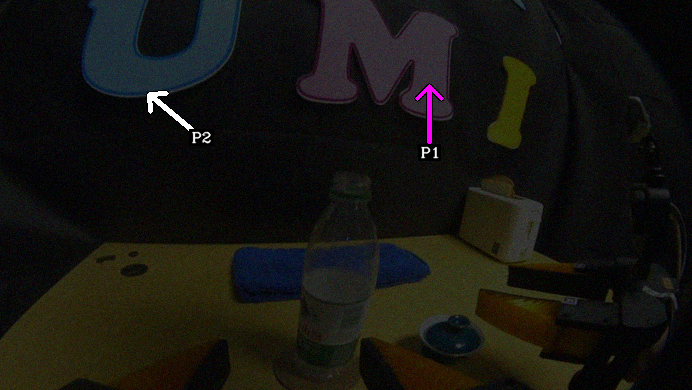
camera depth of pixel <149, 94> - 33.2 cm
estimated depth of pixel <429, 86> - 52.4 cm
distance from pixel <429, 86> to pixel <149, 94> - 52.8 cm
